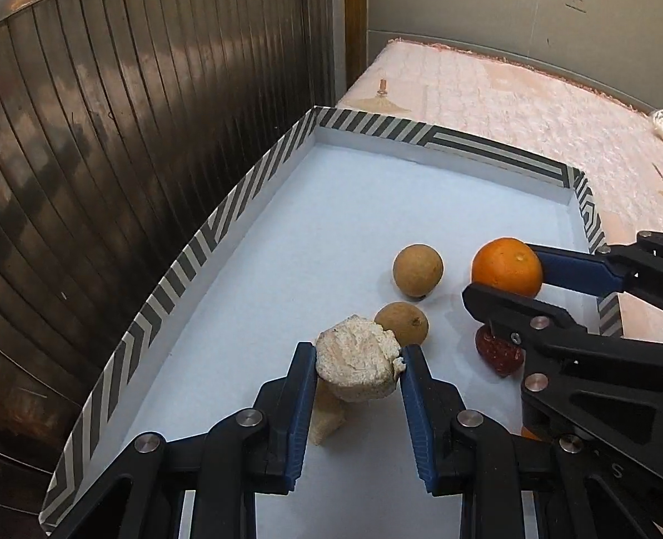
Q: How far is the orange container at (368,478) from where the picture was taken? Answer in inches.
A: Orange container not visible
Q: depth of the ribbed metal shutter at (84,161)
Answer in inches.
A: About 8.7 inches
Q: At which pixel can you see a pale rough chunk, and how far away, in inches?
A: (359,364), 4.3 inches
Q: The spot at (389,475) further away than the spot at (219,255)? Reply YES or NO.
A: NO
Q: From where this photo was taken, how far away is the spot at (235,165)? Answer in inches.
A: About 17.8 inches
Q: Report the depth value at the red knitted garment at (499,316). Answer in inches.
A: Not in this picture
